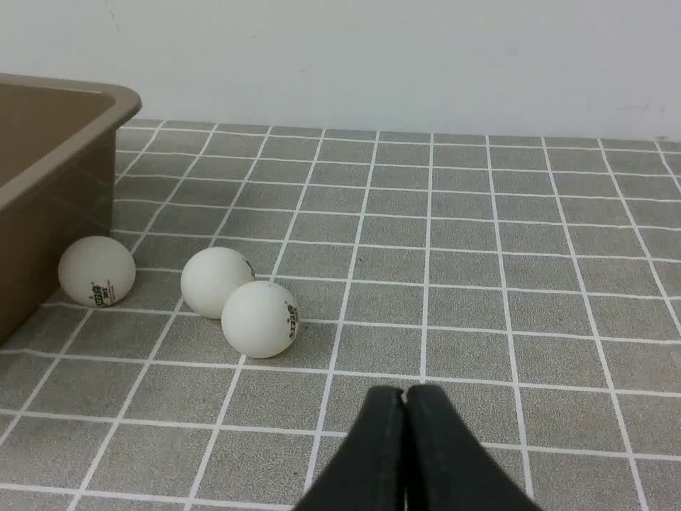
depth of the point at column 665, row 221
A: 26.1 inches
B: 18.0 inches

B: 18.0 inches

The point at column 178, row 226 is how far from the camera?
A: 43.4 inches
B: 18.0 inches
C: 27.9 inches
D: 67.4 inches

B: 18.0 inches

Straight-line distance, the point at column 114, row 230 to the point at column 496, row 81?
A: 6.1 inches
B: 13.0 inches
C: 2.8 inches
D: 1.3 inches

B: 13.0 inches

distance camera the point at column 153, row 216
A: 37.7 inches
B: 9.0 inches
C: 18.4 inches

C: 18.4 inches

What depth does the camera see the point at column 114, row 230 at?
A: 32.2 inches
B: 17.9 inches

B: 17.9 inches

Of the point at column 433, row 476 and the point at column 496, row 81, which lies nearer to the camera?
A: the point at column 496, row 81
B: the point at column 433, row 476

B: the point at column 433, row 476

